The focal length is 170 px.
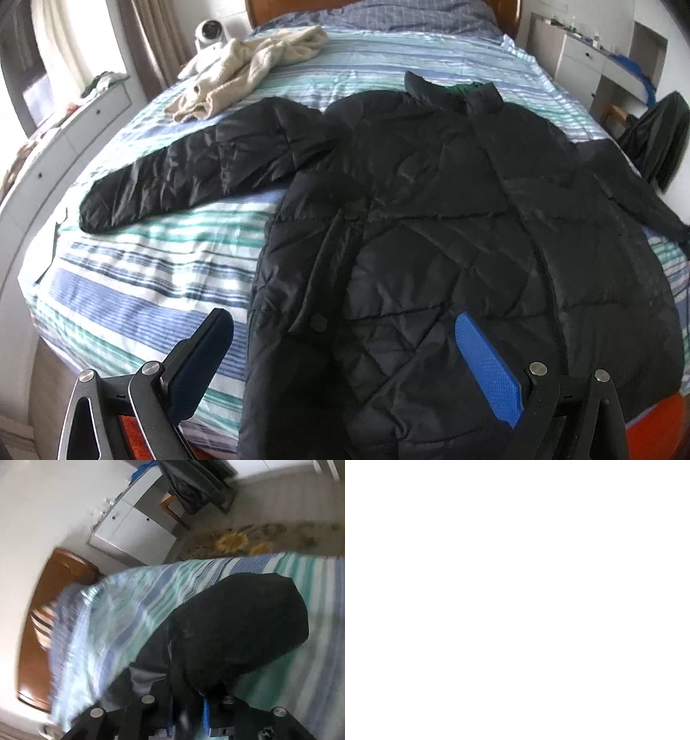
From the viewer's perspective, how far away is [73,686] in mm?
646

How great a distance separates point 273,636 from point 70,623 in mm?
1422

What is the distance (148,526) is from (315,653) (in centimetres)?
164.4

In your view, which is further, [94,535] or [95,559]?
[95,559]

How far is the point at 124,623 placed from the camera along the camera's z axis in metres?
0.37

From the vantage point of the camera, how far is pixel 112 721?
6.2 cm

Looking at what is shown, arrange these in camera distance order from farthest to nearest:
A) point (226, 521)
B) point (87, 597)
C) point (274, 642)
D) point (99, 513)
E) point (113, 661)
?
point (99, 513)
point (226, 521)
point (87, 597)
point (113, 661)
point (274, 642)

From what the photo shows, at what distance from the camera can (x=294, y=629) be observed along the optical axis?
0.284 feet

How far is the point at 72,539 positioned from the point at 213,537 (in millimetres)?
1473

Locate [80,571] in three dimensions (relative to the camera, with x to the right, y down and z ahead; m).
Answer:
(-0.927, -0.318, 1.526)

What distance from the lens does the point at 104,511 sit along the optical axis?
1.70 meters

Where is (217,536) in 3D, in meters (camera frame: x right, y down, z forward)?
(0.344, -0.513, 1.246)

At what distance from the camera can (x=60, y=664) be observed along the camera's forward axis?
45.97 inches

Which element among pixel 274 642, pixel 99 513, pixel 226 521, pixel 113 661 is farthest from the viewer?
pixel 99 513

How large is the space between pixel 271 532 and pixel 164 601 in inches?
36.39

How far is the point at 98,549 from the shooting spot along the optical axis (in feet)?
5.63

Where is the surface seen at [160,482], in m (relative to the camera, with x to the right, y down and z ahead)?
(-0.172, -1.390, 1.646)

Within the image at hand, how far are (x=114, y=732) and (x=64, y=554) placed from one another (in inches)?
72.65

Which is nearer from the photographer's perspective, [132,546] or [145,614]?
[145,614]

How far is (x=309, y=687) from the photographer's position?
71 mm

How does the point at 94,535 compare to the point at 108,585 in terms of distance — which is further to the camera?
the point at 94,535

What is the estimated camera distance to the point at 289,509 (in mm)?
801

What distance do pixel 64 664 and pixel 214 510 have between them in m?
1.97
